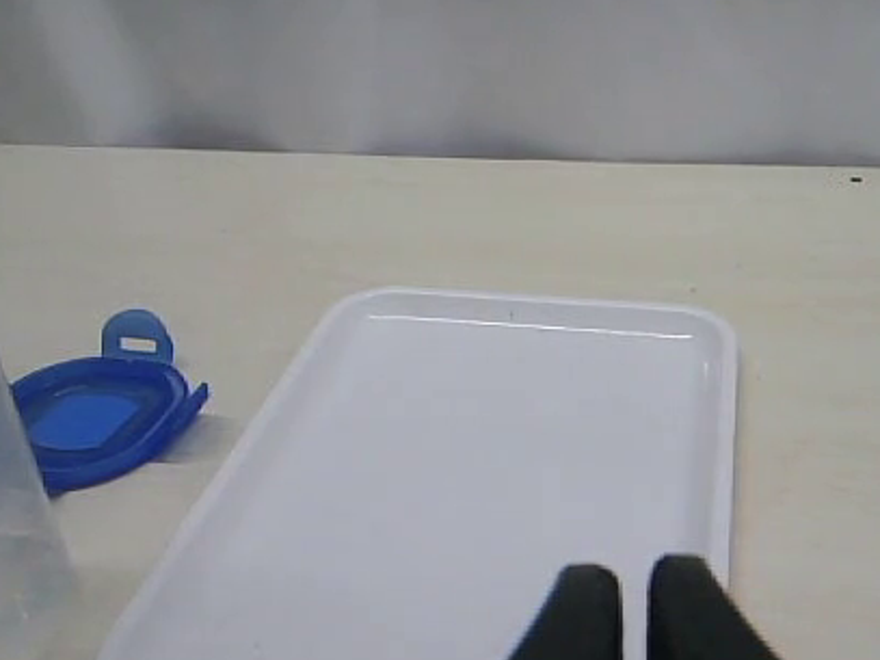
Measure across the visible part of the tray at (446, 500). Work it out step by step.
Actual size ≈ 20.5 cm
Edges: (200, 501), (732, 553)
Size in the image = sqrt((732 - 200)^2 + (553 - 501)^2) = 535 px
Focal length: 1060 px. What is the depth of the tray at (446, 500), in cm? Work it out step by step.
Distance = focal length * actual size / size in the image = 1060 * 20.5 / 535 = 40.6 cm
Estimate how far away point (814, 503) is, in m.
0.429
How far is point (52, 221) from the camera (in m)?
0.629
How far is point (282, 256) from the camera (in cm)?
59.6
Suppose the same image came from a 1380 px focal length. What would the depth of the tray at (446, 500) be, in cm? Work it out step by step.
Distance = focal length * actual size / size in the image = 1380 * 20.5 / 535 = 52.9 cm
